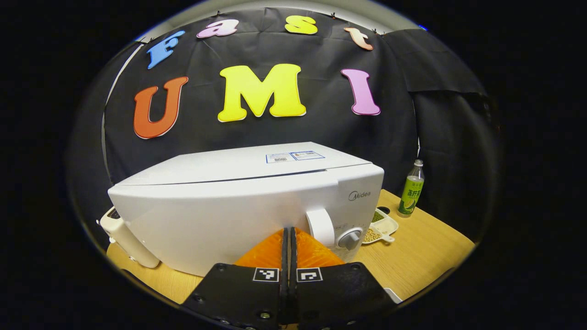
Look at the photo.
Range to the surface at 187,184 in m? Answer in JSON.
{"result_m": 0.121}

Range to the surface at 223,121 in m? Answer in JSON.
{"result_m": 0.460}

Range to the surface at 248,66 in m? Answer in JSON.
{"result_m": 0.432}

Range to the surface at 379,200 in m? Answer in JSON.
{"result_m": 0.477}

Range to the surface at 414,171 in m? Answer in JSON.
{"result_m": 0.303}

Range to the surface at 221,241 in m? Answer in JSON.
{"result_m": 0.123}

Could you estimate how far the surface at 305,187 is from the camera in m? Answer in JSON.
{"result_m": 0.124}

The surface at 305,187 and the surface at 187,184: distance in m? Answer in JSON.
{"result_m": 0.117}

